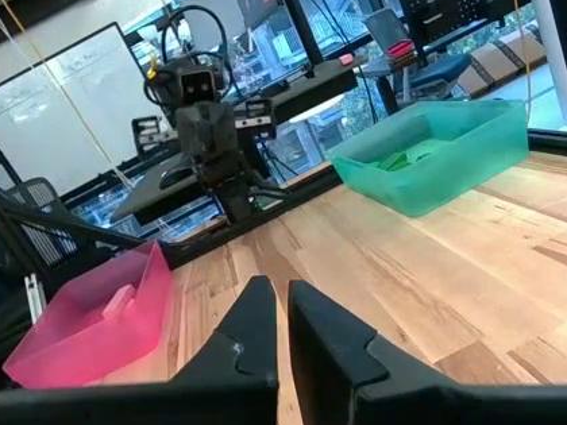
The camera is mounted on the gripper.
(1) What's the distance to pixel (x=512, y=204) from the camera position? Give it in metres.
Solution: Approximately 0.48 m
(2) What's the camera's distance to pixel (x=66, y=45)? Give it in metres.
Solution: Approximately 3.39 m
(3) Depth to pixel (x=439, y=324), please. Give it in metres.
Solution: Approximately 0.36 m
(4) I want the one farther from the camera, pixel (x=46, y=60) or pixel (x=566, y=119).
Solution: Pixel (x=46, y=60)
(5) Can you tell me which is farther away, pixel (x=6, y=157) or pixel (x=413, y=35)?
Solution: Pixel (x=6, y=157)
(6) Give the 3D distance separating pixel (x=439, y=324) and pixel (x=512, y=204). Give it in metres.
Solution: Approximately 0.19 m
